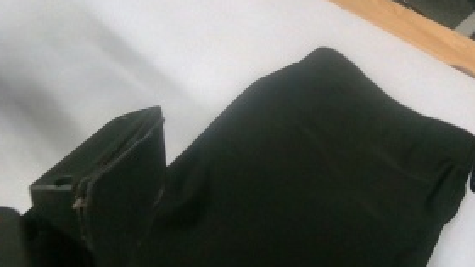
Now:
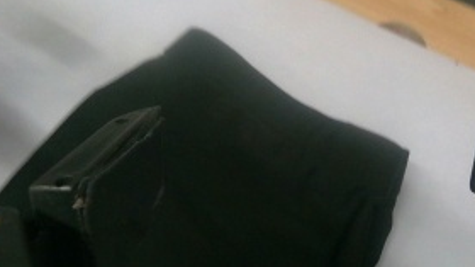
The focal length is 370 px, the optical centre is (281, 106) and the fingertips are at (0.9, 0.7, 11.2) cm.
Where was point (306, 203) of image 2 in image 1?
[409, 167]
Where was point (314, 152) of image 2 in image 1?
[415, 134]
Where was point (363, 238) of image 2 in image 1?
[451, 191]
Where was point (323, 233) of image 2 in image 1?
[421, 186]
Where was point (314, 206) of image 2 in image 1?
[415, 169]
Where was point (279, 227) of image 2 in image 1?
[390, 180]
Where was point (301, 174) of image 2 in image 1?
[405, 148]
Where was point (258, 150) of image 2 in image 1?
[373, 131]
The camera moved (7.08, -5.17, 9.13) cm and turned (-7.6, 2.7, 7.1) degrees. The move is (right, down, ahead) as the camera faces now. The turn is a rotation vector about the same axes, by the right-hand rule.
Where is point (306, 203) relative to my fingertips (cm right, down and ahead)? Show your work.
In image 1: (409, 167)
Lens distortion: small
With the camera's turn undone = (409, 167) rotated by (7.6, -2.7, -7.1) degrees = (392, 102)
Shift in y = 102 - 203 = -101 px
Pixels from centre = 102 - 106 = -4 px
Depth = (focal length * move down - pixels from centre * move ahead) / shift = (370 * (-5.17) - (-4) * 9.13) / (-101) = (-1912.9 - (-36.52)) / (-101) = -1876.38 / (-101) = 18.6 cm
Right of the camera = (x - centre x) * depth / focal length = (306 - 281) * 18.6 / 370 = 1.3 cm
Down from the camera = (y - centre y) * depth / focal length = (203 - 106) * 18.6 / 370 = 4.9 cm
From the fingertips = (right, down, depth) - fingertips = (1.3, 4.9, 18.6) - (0.9, 0.7, 11.2) = (0.4, 4.2, 7.4) cm
Would closing now pinch that exact spot? no
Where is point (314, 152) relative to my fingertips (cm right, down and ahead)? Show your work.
In image 1: (415, 134)
Lens distortion: small
With the camera's turn undone = (415, 134) rotated by (7.6, -2.7, -7.1) degrees = (395, 69)
Shift in y = 69 - 152 = -83 px
Pixels from centre = 69 - 106 = -37 px
Depth = (focal length * move down - pixels from centre * move ahead) / shift = (370 * (-5.17) - (-37) * 9.13) / (-83) = (-1912.9 - (-337.81)) / (-83) = -1575.09 / (-83) = 19.0 cm
Right of the camera = (x - centre x) * depth / focal length = (314 - 281) * 19.0 / 370 = 1.7 cm
Down from the camera = (y - centre y) * depth / focal length = (152 - 106) * 19.0 / 370 = 2.4 cm
From the fingertips = (right, down, depth) - fingertips = (1.7, 2.4, 19.0) - (0.9, 0.7, 11.2) = (0.8, 1.7, 7.8) cm
Would closing now pinch that exact spot? no
